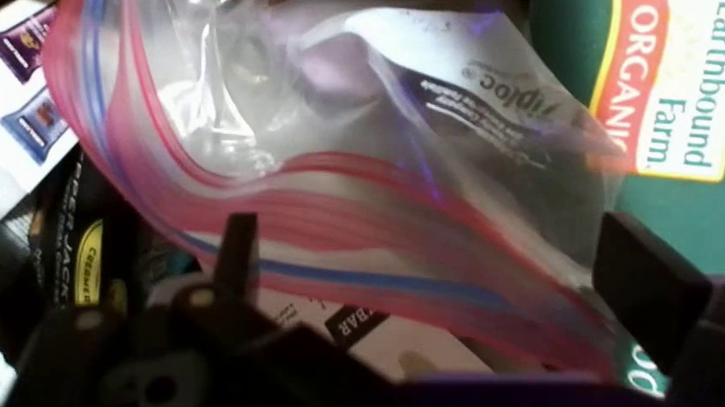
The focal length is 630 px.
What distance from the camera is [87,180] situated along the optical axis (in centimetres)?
41.6

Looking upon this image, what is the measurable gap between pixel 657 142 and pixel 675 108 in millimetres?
14

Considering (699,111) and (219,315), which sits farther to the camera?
(699,111)

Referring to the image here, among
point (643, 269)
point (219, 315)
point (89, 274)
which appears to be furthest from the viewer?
point (89, 274)

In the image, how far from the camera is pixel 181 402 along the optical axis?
11.6 centimetres

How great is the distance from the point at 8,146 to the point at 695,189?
33.1cm

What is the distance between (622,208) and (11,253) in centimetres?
48.1

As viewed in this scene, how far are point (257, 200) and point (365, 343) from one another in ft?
0.470

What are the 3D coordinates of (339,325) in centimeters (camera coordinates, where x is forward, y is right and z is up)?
(32.3, -1.2, -6.2)

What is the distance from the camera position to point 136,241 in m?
0.441

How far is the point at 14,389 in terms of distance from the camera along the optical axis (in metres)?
0.089

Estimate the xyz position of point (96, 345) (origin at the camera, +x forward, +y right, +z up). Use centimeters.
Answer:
(9.9, -4.3, -2.3)

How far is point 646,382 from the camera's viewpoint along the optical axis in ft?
0.945

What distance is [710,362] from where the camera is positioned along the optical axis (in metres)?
0.097

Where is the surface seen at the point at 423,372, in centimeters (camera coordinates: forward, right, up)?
(31.5, 2.9, -8.2)

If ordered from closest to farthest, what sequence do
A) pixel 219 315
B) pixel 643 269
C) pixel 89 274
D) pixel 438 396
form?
1. pixel 438 396
2. pixel 219 315
3. pixel 643 269
4. pixel 89 274

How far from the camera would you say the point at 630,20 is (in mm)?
239

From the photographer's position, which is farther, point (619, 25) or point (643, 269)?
point (619, 25)

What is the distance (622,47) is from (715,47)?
3.1 cm

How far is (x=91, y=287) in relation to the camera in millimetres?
430

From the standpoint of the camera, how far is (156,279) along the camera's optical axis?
1.447 feet

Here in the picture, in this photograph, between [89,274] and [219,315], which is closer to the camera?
[219,315]

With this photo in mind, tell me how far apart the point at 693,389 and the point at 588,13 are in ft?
0.598
